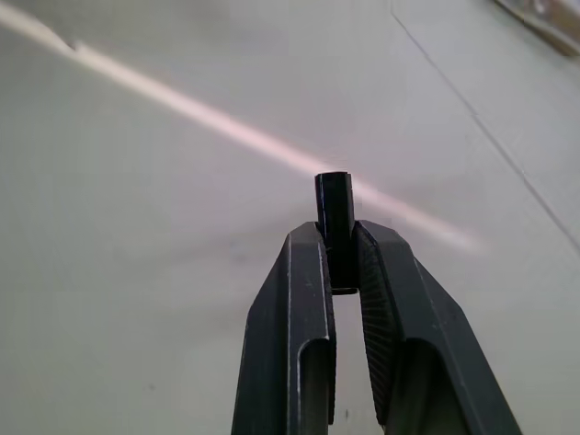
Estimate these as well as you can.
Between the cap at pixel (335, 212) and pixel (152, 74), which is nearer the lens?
the cap at pixel (335, 212)
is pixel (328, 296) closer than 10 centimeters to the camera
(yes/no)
yes
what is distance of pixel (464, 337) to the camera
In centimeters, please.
6.3 centimeters
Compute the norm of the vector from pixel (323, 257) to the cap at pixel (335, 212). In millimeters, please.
25 millimeters
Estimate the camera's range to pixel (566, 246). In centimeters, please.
24.2 centimeters
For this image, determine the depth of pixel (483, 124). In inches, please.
11.3 inches
